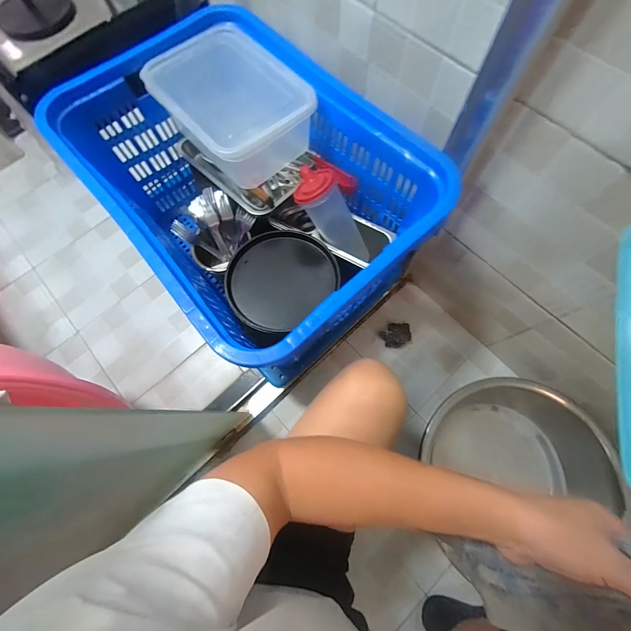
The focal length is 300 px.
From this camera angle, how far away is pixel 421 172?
50.7 centimetres

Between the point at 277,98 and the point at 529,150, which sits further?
the point at 277,98

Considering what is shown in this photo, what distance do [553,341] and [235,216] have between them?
78.2 cm

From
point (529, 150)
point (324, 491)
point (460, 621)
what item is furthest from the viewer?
point (460, 621)

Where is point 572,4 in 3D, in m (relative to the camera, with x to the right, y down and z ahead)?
(0.285, -0.345, 0.332)

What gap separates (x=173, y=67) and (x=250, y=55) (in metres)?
0.16

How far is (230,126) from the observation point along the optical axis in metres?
0.54

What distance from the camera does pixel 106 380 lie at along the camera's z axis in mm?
891

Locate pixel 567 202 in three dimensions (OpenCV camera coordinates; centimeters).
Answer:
(40.6, -18.2, 48.2)

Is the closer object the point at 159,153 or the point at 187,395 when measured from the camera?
the point at 159,153

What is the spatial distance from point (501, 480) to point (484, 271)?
1.763 ft

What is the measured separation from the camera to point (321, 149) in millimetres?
645

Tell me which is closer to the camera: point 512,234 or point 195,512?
point 195,512

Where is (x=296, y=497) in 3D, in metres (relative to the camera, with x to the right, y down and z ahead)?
(-0.019, 0.187, 0.308)

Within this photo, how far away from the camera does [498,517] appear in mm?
282

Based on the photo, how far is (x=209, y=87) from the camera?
584 millimetres

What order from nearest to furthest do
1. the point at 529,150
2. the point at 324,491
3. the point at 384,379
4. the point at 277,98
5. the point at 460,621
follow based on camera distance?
1. the point at 324,491
2. the point at 384,379
3. the point at 529,150
4. the point at 277,98
5. the point at 460,621

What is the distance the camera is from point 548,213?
0.52m

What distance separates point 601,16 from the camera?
32.6cm

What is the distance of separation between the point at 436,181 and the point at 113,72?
64.7cm

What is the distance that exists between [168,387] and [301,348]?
44.8 centimetres

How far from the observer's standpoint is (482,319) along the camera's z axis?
832mm

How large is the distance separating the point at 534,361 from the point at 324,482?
2.419 feet
